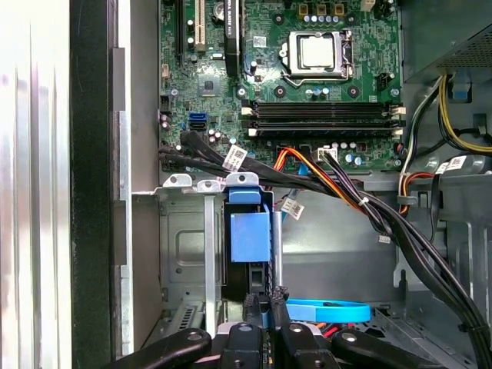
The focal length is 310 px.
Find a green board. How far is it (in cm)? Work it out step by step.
Position in the image: (374, 38)
Opposite edges: (161, 86), (399, 86)
Span in pixels = 399 - 161 = 238 px
Real span ≈ 24.3 cm
Depth = focal length × real span / span in pixels = 310 × 24.3 / 238 = 31.7 cm
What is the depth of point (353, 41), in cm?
30.9
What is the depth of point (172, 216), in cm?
31.3
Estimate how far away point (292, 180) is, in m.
0.246
